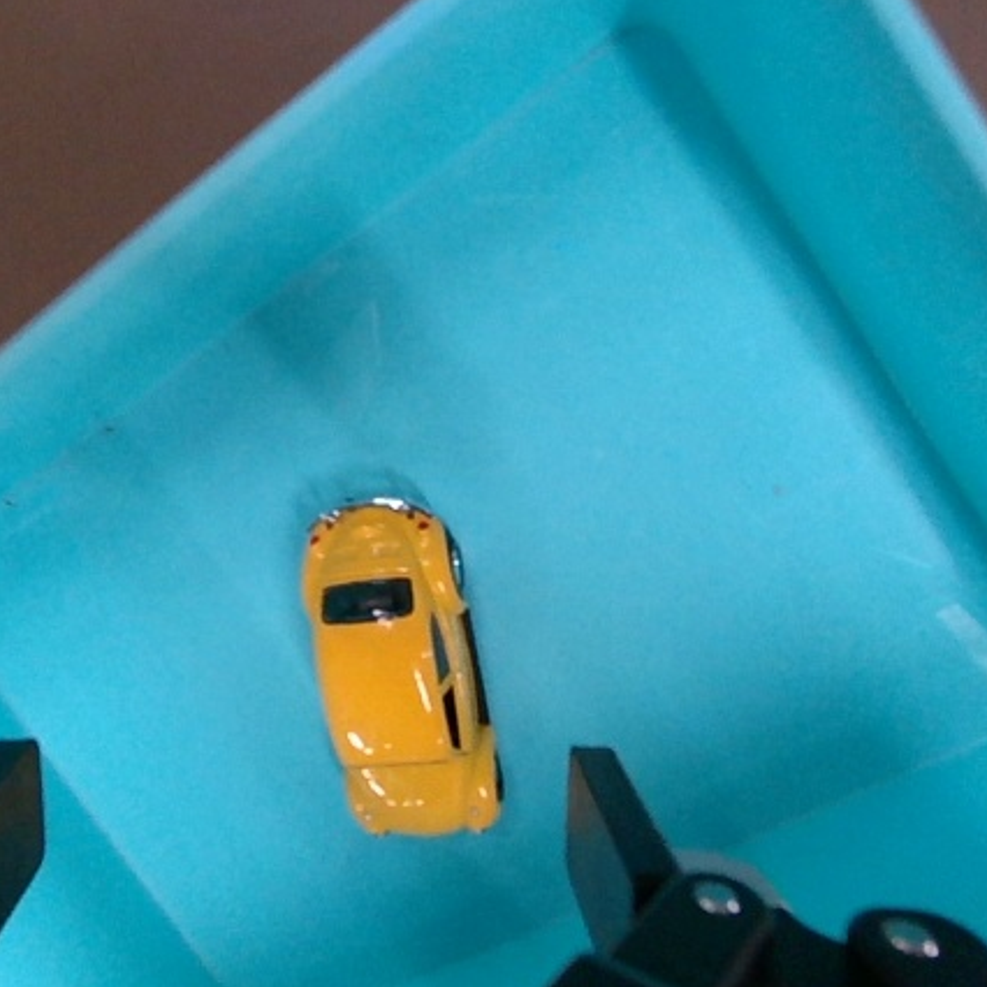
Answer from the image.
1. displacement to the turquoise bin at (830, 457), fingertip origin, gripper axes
It's 13.6 centimeters right, 4.5 centimeters up and 8.3 centimeters forward.
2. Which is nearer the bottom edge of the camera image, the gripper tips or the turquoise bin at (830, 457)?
The gripper tips are closer to the bottom edge than the turquoise bin at (830, 457).
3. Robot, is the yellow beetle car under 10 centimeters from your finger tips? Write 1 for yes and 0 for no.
1
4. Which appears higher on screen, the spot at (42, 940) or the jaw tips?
In the photo, the jaw tips appear higher than the spot at (42, 940).
